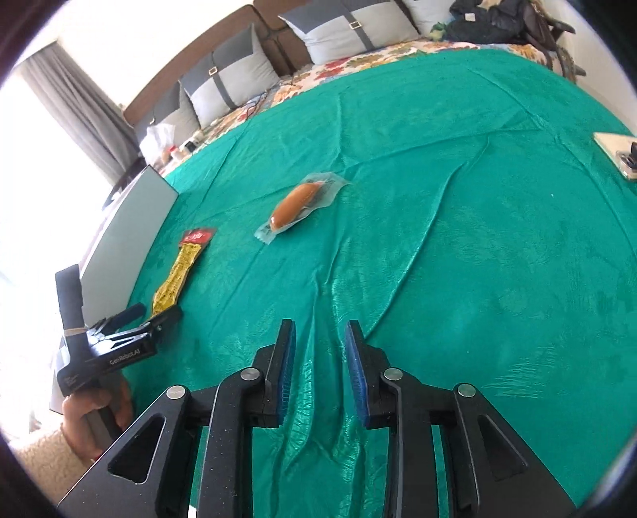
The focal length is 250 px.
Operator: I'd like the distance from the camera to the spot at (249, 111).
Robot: About 88.5 centimetres.
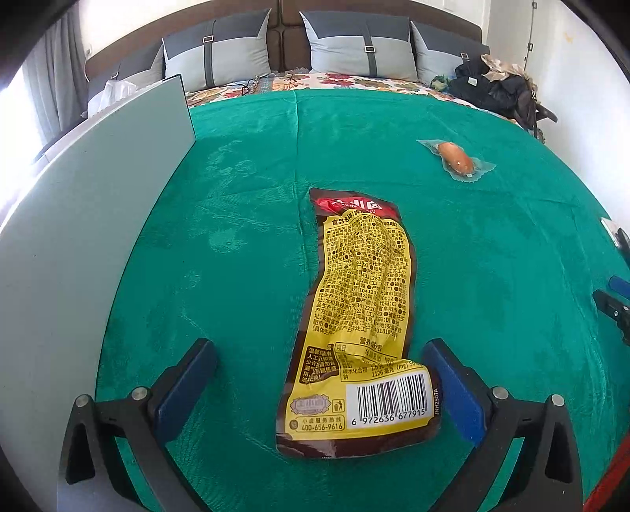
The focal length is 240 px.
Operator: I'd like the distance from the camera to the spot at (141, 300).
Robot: About 12.4 centimetres.
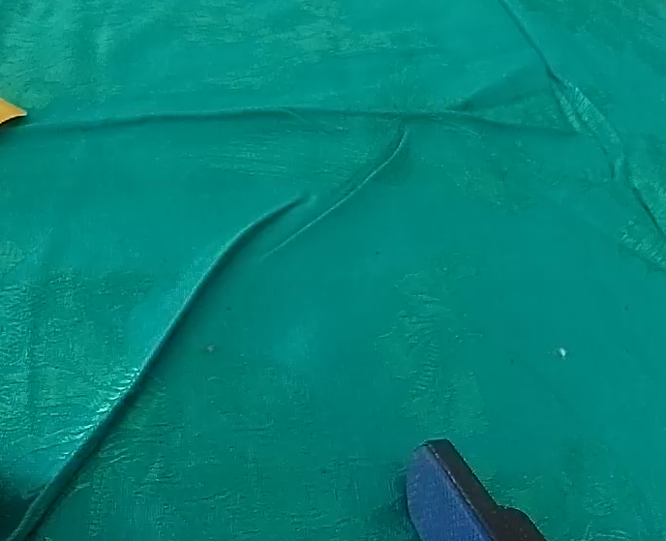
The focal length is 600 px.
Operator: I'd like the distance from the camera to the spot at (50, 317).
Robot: About 12.5 centimetres.
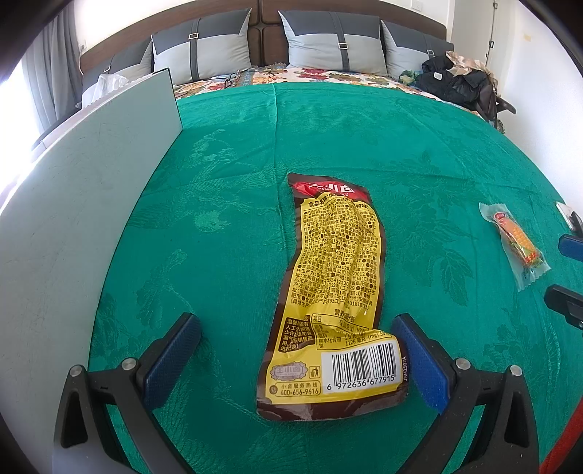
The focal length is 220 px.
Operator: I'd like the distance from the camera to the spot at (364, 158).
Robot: About 20.1 centimetres.
